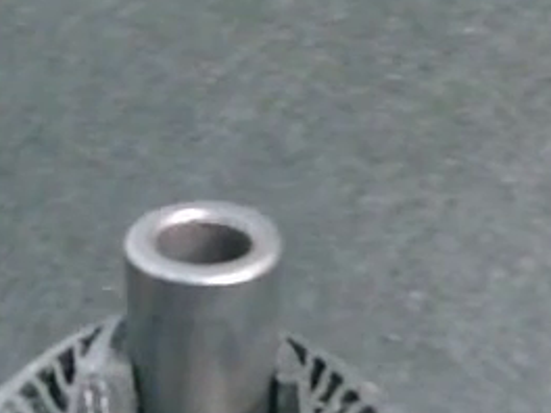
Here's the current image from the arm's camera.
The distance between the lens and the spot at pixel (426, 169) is 8.0 in.
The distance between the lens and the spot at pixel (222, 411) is 4.7 in.
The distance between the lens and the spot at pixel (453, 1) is 8.8 in.
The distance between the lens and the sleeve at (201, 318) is 4.4 in.
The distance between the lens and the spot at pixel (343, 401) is 4.6 in.
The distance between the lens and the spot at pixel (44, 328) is 7.7 in.
